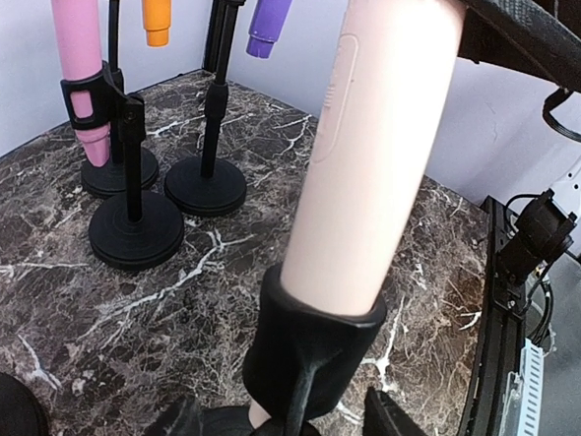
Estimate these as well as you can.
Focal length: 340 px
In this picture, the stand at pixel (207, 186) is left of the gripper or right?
left

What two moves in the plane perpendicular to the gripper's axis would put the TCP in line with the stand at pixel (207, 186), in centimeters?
left 8.8; down 3.0

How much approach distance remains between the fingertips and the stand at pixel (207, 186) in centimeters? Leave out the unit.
33.8

